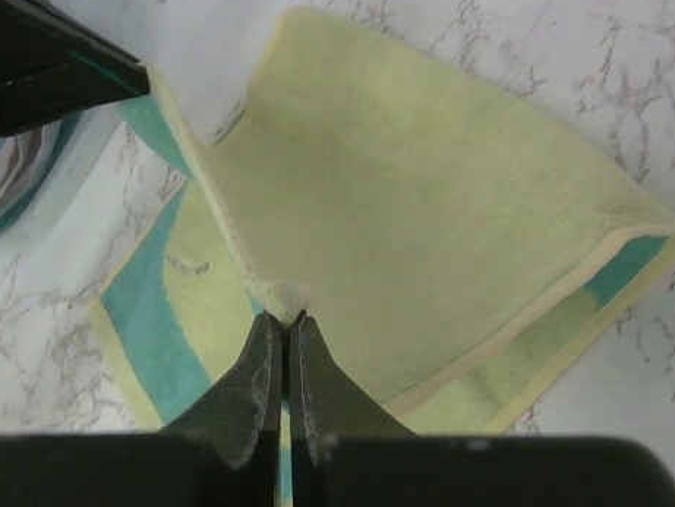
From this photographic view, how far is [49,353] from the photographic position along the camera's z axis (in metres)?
0.39

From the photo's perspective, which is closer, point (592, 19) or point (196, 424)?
point (196, 424)

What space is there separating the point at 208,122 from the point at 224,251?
0.332ft

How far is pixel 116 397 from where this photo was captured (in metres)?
0.35

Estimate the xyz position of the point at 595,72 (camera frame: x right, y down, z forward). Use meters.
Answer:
(0.120, -0.085, 0.275)

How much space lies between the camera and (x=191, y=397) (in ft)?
1.05

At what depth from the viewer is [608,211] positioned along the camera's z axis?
238 mm

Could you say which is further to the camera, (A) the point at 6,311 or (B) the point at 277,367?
(A) the point at 6,311

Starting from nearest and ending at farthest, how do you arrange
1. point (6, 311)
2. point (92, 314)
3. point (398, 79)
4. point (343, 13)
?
point (398, 79), point (343, 13), point (92, 314), point (6, 311)

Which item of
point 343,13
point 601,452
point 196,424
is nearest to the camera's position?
point 601,452

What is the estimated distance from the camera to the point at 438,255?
0.27 metres

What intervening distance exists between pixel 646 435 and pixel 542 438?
22.5 centimetres

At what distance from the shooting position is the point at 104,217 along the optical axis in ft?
1.32

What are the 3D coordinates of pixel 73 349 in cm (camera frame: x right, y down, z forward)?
(-18.1, 6.6, 37.9)

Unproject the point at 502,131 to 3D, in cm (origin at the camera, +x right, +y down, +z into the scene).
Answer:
(7.6, -5.7, 27.1)

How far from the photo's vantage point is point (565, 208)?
0.25 meters

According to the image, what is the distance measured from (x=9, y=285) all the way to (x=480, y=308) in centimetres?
36.9

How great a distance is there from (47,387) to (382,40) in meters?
0.32

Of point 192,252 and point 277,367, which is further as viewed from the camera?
point 192,252

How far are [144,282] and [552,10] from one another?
282 millimetres

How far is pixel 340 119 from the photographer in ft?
1.04

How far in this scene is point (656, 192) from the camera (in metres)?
0.25

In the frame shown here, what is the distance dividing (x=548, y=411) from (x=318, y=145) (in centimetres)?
17.9
